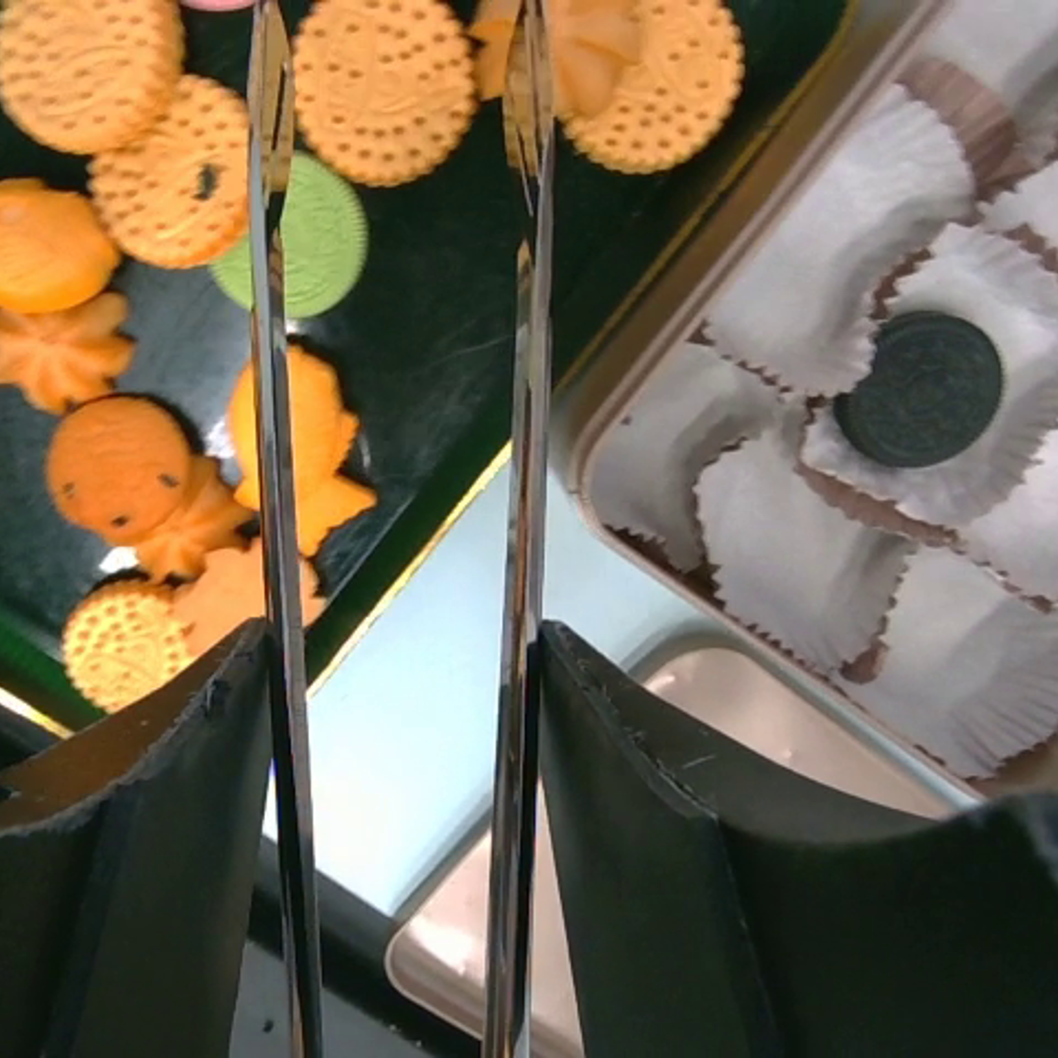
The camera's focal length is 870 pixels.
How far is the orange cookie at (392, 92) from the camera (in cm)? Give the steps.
Physical size: about 4.5 cm
Edges: (298, 92), (472, 92)
Apparent size = 472 - 298 = 174 px
Distance = focal length * physical size / apparent size = 870 * 4.5 / 174 = 22.5 cm
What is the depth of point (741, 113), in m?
0.23
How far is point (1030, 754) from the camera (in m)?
0.26
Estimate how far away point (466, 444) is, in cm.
26.1
